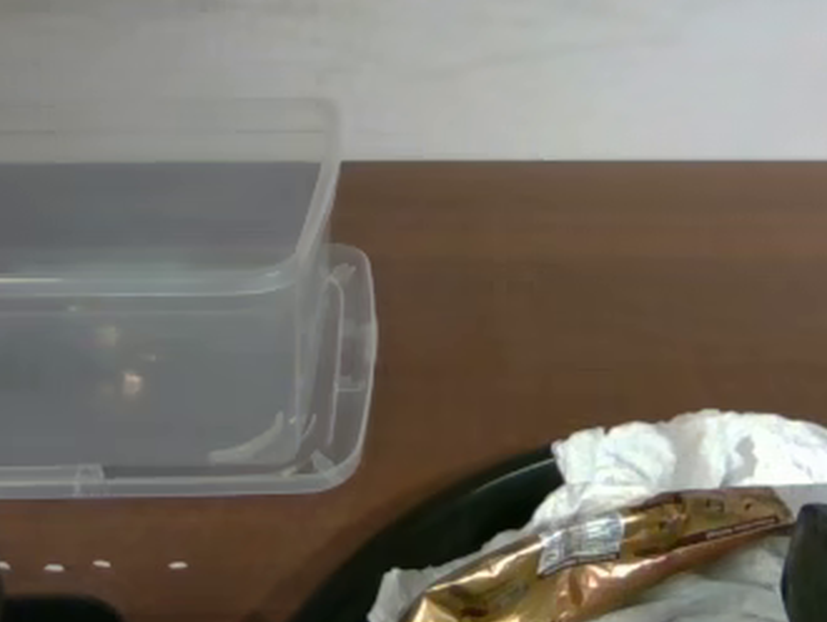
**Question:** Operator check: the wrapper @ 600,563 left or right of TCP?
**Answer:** Right

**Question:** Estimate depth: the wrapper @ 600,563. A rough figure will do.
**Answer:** 26cm

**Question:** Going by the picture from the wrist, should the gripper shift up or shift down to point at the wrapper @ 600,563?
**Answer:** Down

